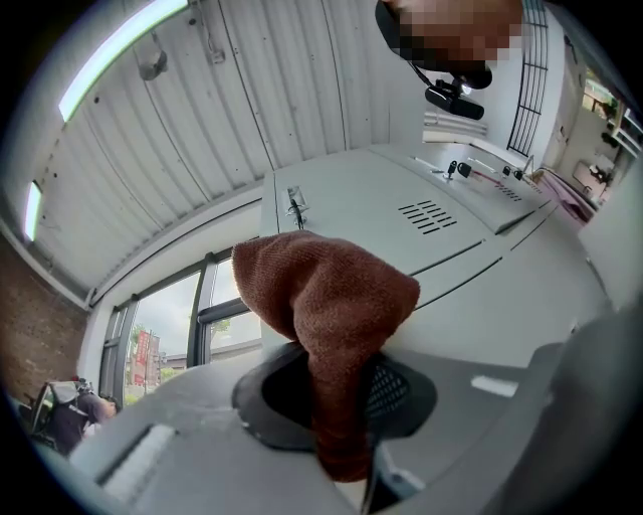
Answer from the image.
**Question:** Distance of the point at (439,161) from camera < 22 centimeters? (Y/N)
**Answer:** N

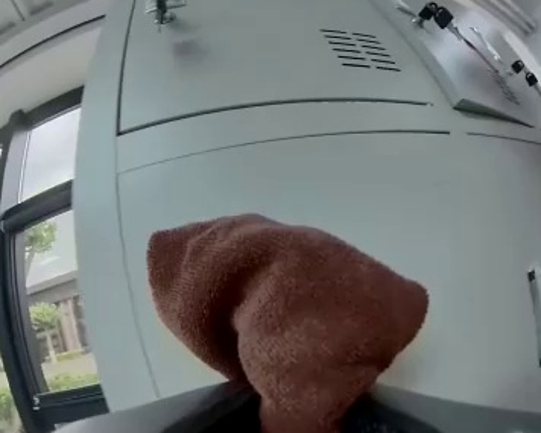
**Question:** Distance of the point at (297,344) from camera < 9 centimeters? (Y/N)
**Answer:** Y

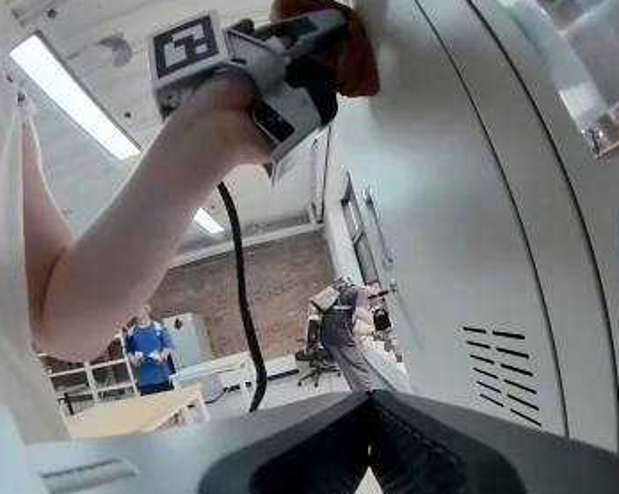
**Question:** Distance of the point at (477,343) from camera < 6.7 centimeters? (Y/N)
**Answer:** N

